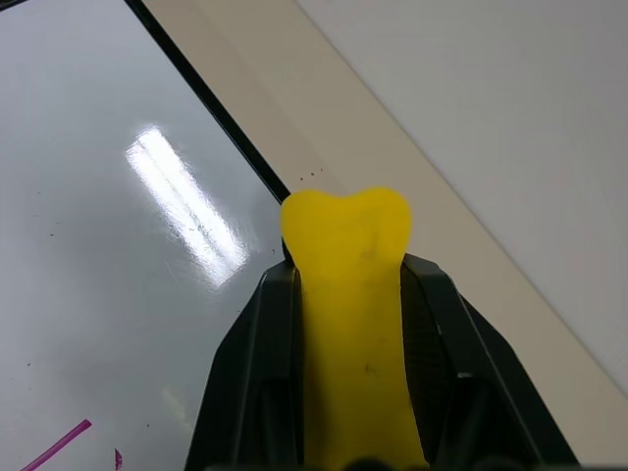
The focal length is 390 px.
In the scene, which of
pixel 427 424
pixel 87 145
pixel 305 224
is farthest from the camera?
pixel 87 145

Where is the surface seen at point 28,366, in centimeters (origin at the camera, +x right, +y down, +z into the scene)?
(-7.6, 3.6, 10.4)

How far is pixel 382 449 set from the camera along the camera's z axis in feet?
0.27

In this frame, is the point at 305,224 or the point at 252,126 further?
the point at 252,126

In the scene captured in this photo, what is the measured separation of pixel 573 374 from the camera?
126 millimetres

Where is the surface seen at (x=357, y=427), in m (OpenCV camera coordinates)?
(0.010, 0.042, 0.084)

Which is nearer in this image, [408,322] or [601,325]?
[408,322]

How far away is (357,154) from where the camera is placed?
0.13m

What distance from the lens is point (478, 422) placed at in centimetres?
6.3

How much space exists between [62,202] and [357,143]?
0.10 m

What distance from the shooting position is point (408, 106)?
0.14 metres

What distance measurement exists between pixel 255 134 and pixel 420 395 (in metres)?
0.09

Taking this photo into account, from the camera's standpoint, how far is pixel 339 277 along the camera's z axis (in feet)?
0.30

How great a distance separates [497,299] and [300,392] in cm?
8.9

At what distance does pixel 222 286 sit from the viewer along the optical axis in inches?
4.52

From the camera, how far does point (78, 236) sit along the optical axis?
114mm

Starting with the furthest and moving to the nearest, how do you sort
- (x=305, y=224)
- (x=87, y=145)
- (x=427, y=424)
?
(x=87, y=145) → (x=305, y=224) → (x=427, y=424)

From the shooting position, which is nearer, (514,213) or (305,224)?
(305,224)

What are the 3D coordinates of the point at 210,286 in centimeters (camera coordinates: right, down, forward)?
(-2.9, 1.5, 11.4)

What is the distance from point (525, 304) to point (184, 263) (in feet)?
0.37

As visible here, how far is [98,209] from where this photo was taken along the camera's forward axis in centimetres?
11.6

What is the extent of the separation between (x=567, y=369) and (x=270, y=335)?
0.11 meters

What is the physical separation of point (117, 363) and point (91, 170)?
0.06 meters
